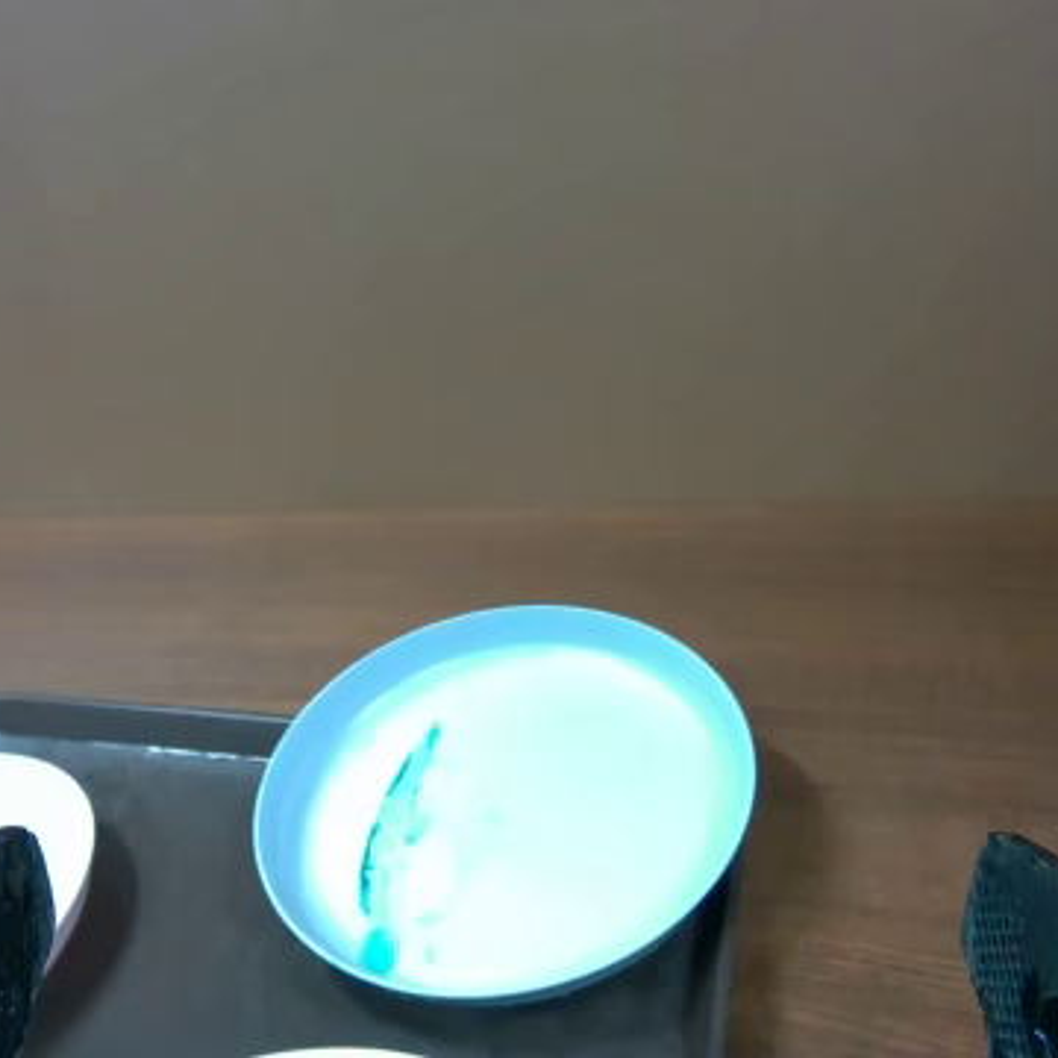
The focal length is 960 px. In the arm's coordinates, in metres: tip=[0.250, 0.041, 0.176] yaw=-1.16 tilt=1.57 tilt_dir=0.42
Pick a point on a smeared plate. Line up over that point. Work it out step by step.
Smeared plate: at (506, 792)
Going straight down, the gripper lands: below the image
Error right in the image ≈ -0.023 m
Error up in the image ≈ 0.216 m
Image right, in the arm's axes = (cos(yaw), sin(yaw)) = (cos(-1.16), sin(-1.16)) = (0.399, -0.917)
Image up, in the arm's axes = (-sin(yaw), cos(yaw)) = (0.917, 0.399)
Move = error right × image right + error up × image up = -0.023 × (0.399, -0.917) + 0.216 × (0.917, 0.399) = (0.189, 0.107) m
Goal = tip + move = (0.250, 0.041) + (0.189, 0.107) = (0.439, 0.148) m
Length of the move = √(0.189² + 0.107²) = 0.217 m
Lined up before the move (within 0.02 m)? 0.217 ≥ 0.02, so no
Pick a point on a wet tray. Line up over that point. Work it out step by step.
Wet tray: at (186, 974)
Going straight down, the gripper lands: below the image
Error right in the image ≈ -0.133 m
Error up in the image ≈ 0.154 m
Image right, in the arm's axes = (cos(yaw), sin(yaw)) = (cos(-1.16), sin(-1.16)) = (0.399, -0.917)
Image up, in the arm's axes = (-sin(yaw), cos(yaw)) = (0.917, 0.399)
Move = error right × image right + error up × image up = -0.133 × (0.399, -0.917) + 0.154 × (0.917, 0.399) = (0.088, 0.183) m
Goal = tip + move = (0.250, 0.041) + (0.088, 0.183) = (0.338, 0.224) m
Length of the move = √(0.088² + 0.183²) = 0.203 m
Lined up before the move (within 0.02 m)? 0.203 ≥ 0.02, so no
